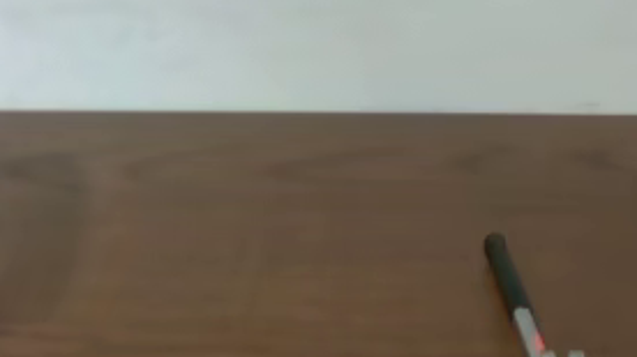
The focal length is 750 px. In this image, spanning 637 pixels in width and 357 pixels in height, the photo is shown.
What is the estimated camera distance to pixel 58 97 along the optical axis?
66.8 centimetres

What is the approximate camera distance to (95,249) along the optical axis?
47.7cm

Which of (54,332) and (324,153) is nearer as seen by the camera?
(54,332)

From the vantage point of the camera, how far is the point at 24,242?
49.0cm

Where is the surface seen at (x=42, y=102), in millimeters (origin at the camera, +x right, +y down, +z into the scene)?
(-228, -63, 674)

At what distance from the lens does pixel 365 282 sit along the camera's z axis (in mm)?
419

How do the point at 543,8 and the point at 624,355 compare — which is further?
the point at 543,8

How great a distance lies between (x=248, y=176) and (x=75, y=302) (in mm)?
159

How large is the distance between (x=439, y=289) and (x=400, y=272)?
0.027m

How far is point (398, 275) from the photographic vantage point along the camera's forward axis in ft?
1.381

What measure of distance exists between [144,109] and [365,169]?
0.222 meters

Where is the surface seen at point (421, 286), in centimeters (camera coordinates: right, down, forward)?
(5.8, 6.0, 41.0)

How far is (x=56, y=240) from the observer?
1.606 ft

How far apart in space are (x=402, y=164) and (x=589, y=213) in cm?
14.1

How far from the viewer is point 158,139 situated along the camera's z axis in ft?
2.018

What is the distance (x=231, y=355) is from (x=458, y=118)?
312 millimetres

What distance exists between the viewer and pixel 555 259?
0.419 metres

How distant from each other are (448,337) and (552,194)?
162 mm

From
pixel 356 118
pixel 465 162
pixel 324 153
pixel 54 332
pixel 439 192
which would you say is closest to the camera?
pixel 54 332

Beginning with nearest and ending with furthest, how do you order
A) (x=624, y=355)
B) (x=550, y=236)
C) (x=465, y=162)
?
1. (x=624, y=355)
2. (x=550, y=236)
3. (x=465, y=162)

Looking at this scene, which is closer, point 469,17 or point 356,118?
point 469,17

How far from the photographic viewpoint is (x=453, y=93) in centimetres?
60.1

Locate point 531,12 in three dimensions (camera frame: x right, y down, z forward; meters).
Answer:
(0.163, -0.126, 0.557)
